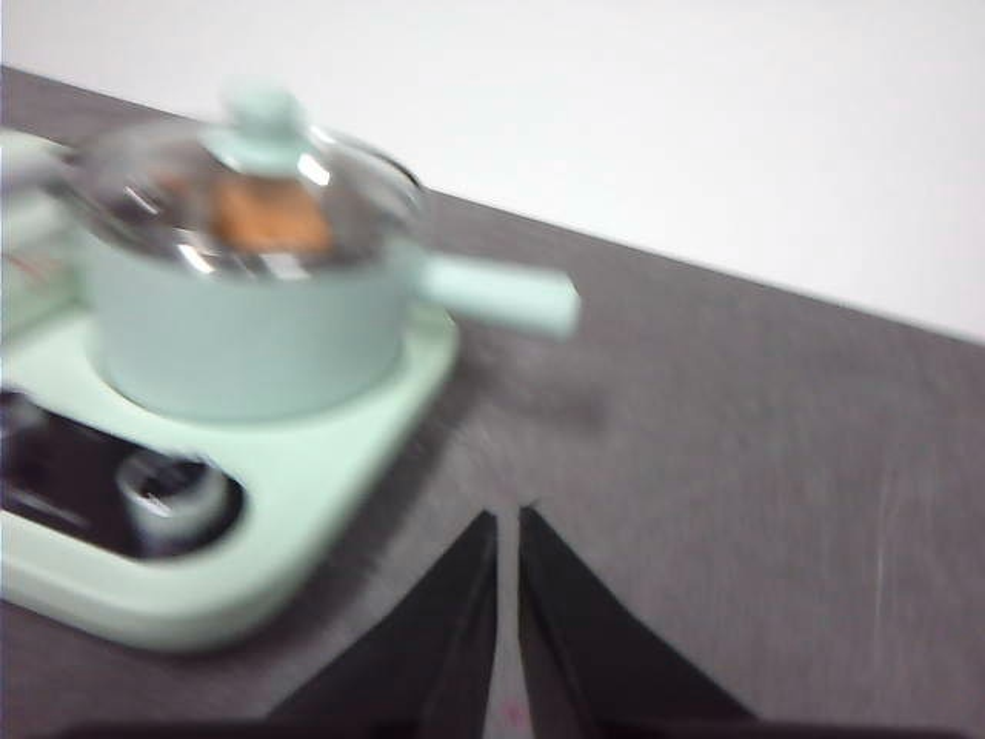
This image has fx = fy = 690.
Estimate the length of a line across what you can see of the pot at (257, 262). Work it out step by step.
True size ≈ 14.3 cm
Opposite edges: (265, 86), (356, 393)
Apparent size = √((356 - 265)² + (393 - 86)²) = 320 px
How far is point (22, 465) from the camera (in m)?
0.270
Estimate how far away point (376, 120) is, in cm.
72.4
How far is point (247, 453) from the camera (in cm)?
29.9
